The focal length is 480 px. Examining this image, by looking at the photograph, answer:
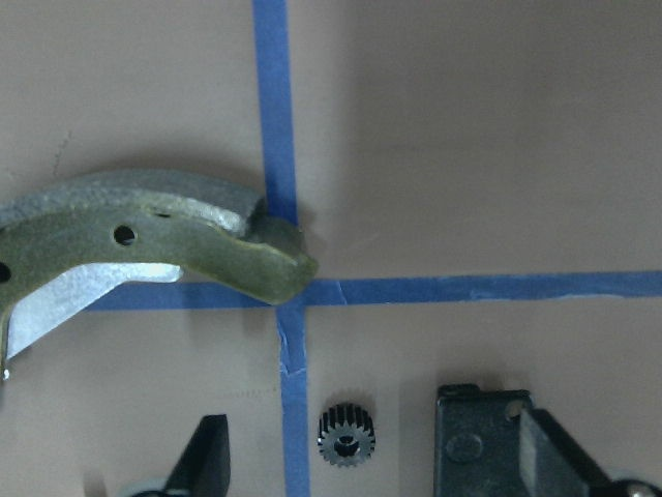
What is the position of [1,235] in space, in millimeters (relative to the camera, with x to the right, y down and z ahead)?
(-99, -4, 143)

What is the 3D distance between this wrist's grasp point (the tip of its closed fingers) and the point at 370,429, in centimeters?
2.1

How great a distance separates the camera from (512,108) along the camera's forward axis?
0.151 m

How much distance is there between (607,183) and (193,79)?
5.44 inches

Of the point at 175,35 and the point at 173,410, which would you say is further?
the point at 173,410

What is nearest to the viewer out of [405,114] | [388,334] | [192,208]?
[192,208]

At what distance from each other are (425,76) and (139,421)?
0.163 metres

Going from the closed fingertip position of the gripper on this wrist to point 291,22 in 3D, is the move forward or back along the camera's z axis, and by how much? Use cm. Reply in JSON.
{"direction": "back", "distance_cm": 1.8}

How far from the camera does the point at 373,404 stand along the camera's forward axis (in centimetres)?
18.5

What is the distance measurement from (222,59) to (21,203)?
0.227 feet

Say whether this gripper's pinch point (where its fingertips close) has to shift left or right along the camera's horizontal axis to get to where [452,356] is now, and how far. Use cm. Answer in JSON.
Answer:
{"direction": "right", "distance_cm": 3.2}

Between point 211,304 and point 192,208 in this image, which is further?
point 211,304

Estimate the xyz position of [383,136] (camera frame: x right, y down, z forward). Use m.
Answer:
(0.016, -0.037, 0.153)

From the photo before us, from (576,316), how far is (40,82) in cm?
19.6

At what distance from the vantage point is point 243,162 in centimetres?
15.5

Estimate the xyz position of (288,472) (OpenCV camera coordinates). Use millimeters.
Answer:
(-19, 90, 195)

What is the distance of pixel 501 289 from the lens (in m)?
0.171

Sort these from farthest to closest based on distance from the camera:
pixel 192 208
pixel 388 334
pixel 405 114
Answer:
pixel 388 334 > pixel 405 114 > pixel 192 208

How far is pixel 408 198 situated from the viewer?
0.160 metres

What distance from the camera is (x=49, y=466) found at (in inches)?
7.52

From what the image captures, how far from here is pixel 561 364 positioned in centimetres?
18.1

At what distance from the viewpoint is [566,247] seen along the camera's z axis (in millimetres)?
167

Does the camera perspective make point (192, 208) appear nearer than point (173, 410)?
Yes

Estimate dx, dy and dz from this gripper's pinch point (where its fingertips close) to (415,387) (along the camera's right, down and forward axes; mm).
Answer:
(19, -5, 23)

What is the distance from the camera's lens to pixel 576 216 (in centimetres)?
16.3

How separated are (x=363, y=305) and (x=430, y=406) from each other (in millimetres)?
51
